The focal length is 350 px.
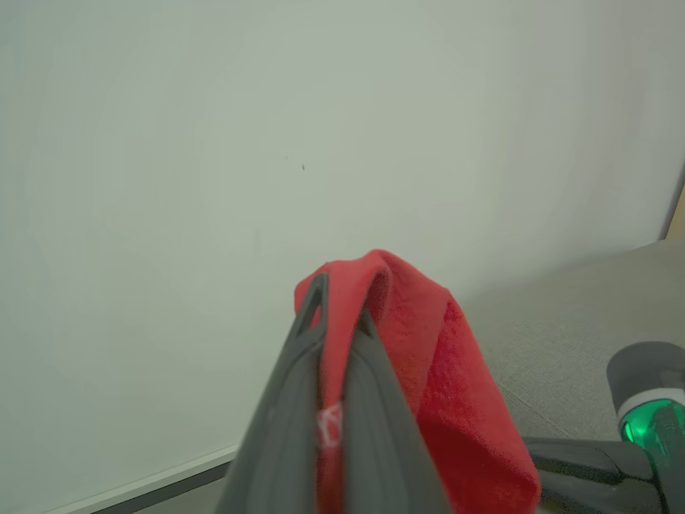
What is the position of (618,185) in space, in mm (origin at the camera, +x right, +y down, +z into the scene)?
(857, -223, 1083)

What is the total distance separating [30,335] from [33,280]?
0.079 m

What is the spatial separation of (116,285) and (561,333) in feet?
2.309

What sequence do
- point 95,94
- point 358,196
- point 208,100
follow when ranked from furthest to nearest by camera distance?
point 358,196 → point 208,100 → point 95,94

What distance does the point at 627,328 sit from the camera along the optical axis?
0.591m

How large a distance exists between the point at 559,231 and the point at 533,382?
67.6 cm

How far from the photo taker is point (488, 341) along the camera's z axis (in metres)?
0.568

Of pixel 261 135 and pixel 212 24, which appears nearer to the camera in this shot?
pixel 212 24

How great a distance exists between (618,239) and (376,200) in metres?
1.040

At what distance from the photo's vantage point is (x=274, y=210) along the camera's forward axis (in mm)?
551

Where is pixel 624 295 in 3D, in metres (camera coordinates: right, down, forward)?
(0.564, 0.076, 0.688)

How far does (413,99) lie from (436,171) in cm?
14.7

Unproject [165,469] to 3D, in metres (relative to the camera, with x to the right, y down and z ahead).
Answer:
(-0.322, 0.387, 0.589)

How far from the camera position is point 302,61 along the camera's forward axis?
501 millimetres

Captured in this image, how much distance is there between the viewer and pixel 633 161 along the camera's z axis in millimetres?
1059

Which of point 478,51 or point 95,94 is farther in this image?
point 478,51

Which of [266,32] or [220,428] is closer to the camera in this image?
[266,32]

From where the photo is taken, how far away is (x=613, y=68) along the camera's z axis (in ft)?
2.767

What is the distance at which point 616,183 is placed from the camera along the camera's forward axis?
3.516 ft

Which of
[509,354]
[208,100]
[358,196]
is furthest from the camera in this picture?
[358,196]

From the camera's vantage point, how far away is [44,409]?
1.501 ft

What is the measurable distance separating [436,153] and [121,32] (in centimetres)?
53.1

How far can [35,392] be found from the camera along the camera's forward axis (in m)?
0.446
